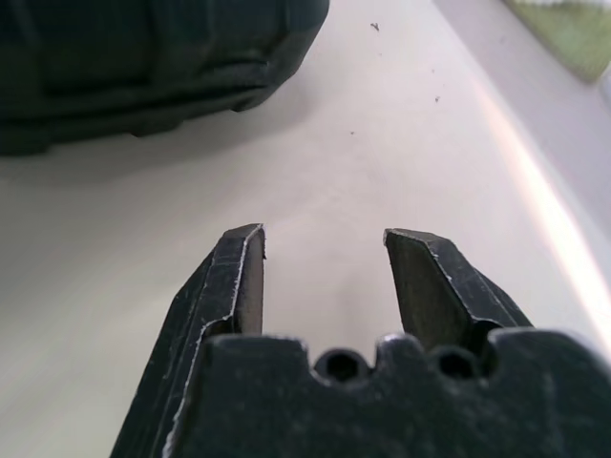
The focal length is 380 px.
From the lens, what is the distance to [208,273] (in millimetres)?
73

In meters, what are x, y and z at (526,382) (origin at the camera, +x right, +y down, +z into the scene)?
(0.033, 0.023, 0.054)

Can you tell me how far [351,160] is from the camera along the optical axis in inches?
6.30

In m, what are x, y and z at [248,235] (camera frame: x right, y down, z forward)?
(-0.012, 0.002, 0.087)

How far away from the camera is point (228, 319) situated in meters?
0.063

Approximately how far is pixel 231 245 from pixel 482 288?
0.165ft

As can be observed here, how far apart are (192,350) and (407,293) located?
55 mm

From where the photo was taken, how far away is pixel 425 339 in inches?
3.16

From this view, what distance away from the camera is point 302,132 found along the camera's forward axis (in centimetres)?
15.4

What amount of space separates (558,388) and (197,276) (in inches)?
2.42

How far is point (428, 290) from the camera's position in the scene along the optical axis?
78 millimetres

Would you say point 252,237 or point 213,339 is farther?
point 252,237

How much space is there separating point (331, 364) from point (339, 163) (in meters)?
0.108

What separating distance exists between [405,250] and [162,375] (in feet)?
0.200

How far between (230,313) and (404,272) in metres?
0.048

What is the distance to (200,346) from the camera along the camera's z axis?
5.9 cm

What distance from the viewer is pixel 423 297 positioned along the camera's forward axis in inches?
3.18

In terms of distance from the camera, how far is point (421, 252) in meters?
0.082

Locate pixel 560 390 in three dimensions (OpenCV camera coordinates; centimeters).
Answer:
(3.7, 2.3, 5.3)

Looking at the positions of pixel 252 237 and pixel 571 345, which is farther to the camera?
pixel 252 237
